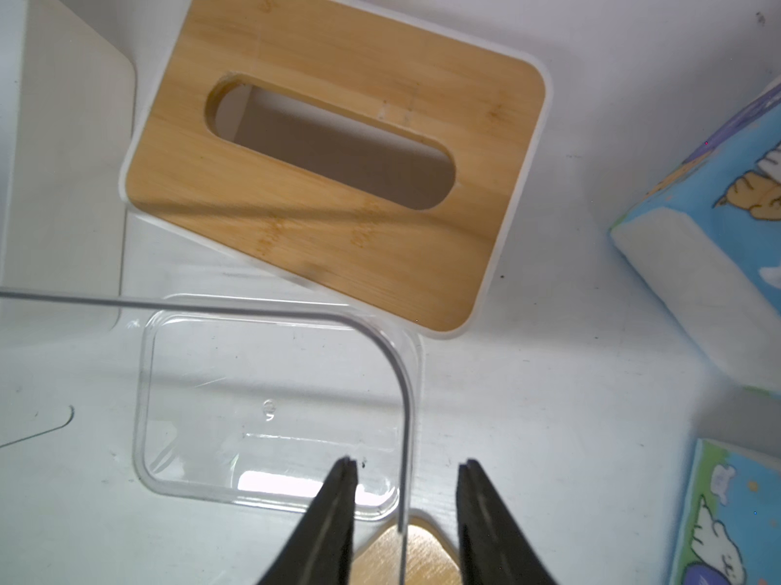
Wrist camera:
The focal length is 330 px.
[INFO] depth of the blue cartoon-printed pack near (744, 238): 12.4 centimetres
[INFO] the blue cartoon-printed pack near (744, 238) offset above or below gripper aim (wrist camera): Up: 4.9 centimetres
[INFO] lateral correction for the blue cartoon-printed pack near (744, 238): Right: 12.9 centimetres
